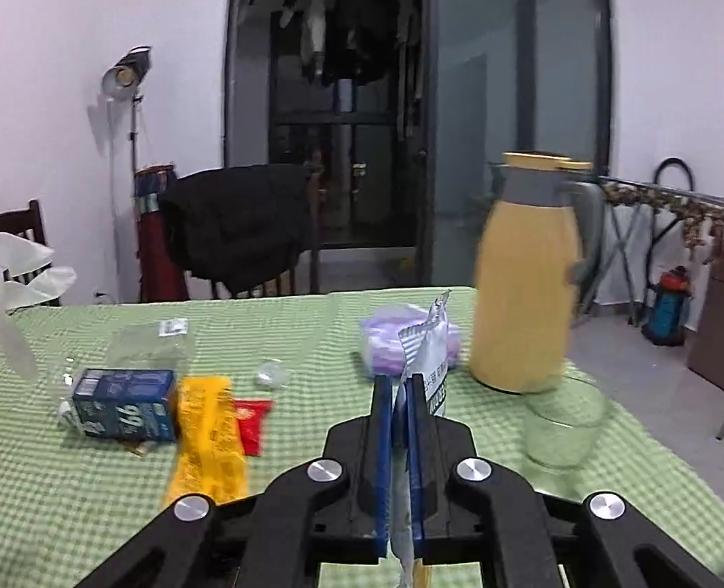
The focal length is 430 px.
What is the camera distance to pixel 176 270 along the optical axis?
1.847 metres

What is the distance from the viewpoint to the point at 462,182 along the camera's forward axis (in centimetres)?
226.8

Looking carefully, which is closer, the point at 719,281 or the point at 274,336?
the point at 274,336

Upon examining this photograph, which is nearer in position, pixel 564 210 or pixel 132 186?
pixel 564 210

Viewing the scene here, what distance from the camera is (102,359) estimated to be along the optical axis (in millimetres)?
608

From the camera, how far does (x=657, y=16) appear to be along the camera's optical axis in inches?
74.67

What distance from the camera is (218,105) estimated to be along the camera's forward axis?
185.8 cm

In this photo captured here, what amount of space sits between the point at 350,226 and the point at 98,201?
7.994ft

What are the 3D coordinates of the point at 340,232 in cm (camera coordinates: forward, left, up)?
(384.5, 20.1, 55.4)

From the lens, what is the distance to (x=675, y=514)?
0.288 meters

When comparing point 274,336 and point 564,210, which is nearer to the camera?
point 564,210

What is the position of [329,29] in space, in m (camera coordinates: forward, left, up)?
(2.756, 0.281, 1.969)

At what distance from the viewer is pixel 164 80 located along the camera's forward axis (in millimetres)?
1705

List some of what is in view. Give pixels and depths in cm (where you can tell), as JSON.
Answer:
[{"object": "clear plastic container", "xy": [152, 341]}, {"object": "yellow jug", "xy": [528, 296], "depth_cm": 49.4}, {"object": "yellow packet", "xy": [209, 442], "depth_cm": 39.4}, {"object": "red sachet", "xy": [254, 426], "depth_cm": 45.5}, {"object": "blue carton", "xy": [124, 405], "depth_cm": 40.5}, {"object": "silver torn wrapper", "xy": [419, 365]}]

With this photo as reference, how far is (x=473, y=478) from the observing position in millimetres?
74

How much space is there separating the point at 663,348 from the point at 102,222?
3112mm

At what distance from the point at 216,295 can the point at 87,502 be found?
105.2 cm

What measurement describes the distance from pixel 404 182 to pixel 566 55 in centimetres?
185.0
